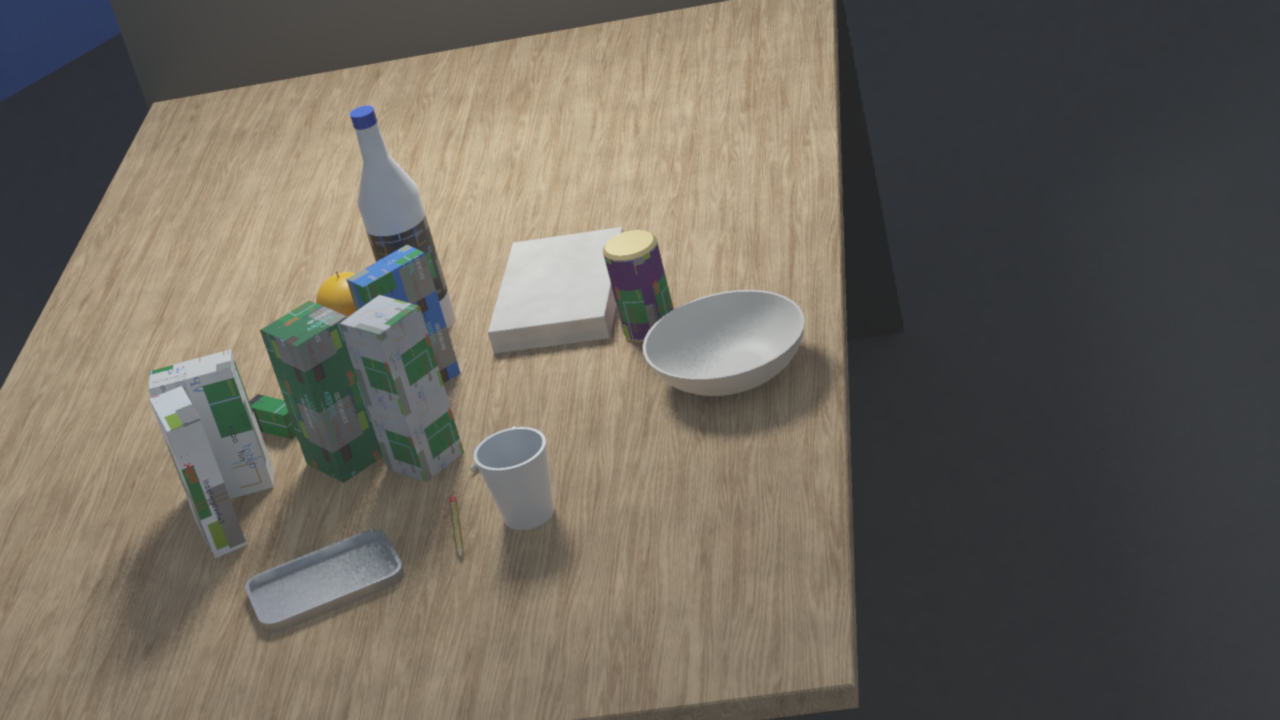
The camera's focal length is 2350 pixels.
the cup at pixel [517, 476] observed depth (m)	2.48
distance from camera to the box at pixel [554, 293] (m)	2.89
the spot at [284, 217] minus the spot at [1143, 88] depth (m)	-1.17
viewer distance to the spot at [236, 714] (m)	2.36
